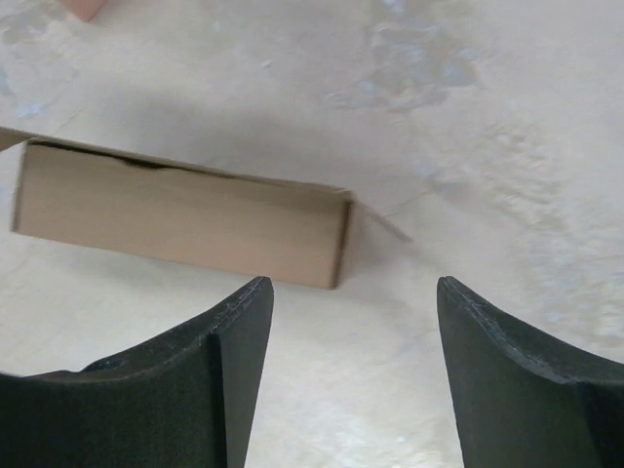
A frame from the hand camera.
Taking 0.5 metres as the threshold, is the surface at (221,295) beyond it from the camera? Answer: Nope.
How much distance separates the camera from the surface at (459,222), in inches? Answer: Approximately 11.8 inches.
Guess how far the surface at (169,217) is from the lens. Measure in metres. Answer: Approximately 0.230 metres.
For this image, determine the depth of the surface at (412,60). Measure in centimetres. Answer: Approximately 31.5 centimetres.
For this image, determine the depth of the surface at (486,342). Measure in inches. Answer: Approximately 3.5 inches.
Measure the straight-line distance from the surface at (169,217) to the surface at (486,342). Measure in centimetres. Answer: Approximately 18.3 centimetres.
